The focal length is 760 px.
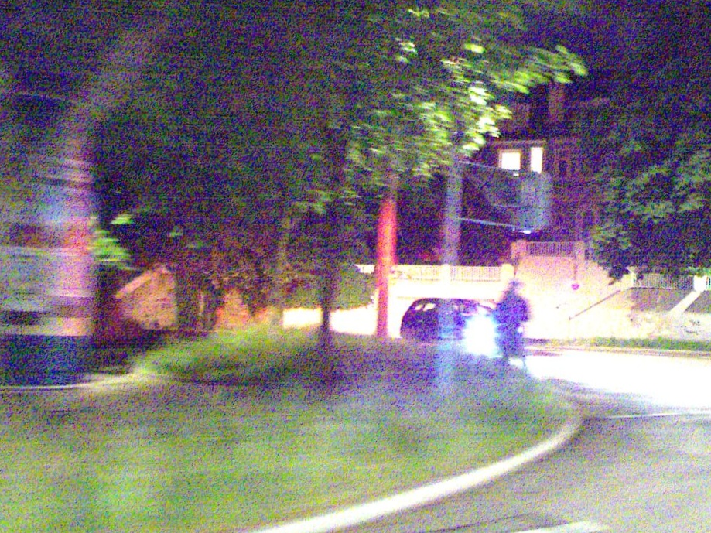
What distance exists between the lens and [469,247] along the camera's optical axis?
38968mm

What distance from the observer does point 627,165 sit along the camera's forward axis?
1042 inches

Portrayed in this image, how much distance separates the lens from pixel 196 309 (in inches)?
1755

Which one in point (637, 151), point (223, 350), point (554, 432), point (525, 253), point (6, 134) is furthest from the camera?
point (525, 253)

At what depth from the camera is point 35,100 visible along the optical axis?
424 inches

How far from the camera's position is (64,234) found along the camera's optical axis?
10890mm

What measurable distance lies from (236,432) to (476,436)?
220cm

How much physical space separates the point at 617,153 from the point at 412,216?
595 inches

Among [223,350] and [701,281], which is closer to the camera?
[223,350]

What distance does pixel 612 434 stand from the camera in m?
8.31

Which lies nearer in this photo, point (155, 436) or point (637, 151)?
point (155, 436)

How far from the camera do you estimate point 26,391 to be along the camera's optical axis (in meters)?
10.5

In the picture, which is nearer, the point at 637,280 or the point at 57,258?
the point at 57,258

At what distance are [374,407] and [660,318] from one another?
30.4m

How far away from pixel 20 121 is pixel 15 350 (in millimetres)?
2727

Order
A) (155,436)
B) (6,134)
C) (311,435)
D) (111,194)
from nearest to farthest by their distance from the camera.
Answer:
(155,436) → (311,435) → (6,134) → (111,194)

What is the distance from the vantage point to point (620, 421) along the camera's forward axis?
29.8ft

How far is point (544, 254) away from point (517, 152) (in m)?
9.39

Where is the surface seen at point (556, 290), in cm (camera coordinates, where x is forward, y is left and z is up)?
(3876, -1051, -118)

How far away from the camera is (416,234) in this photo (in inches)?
1687

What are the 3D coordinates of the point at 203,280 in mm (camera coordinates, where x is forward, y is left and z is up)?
(44518, 8052, -777)

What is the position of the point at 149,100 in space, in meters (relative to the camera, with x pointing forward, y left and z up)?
(7.49, 1.79, 1.42)

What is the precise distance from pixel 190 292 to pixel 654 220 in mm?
26644
